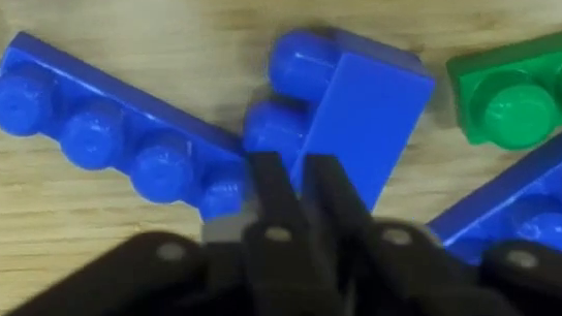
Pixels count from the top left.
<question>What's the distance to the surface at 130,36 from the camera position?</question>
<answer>31.2 centimeters</answer>
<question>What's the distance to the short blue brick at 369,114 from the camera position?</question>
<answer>30.0 centimeters</answer>
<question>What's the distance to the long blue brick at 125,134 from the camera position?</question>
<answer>30.4 centimeters</answer>
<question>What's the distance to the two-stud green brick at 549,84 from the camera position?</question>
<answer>31.1 centimeters</answer>
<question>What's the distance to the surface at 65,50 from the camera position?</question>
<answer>31.2 centimeters</answer>
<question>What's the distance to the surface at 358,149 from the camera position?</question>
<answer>30.6 centimeters</answer>
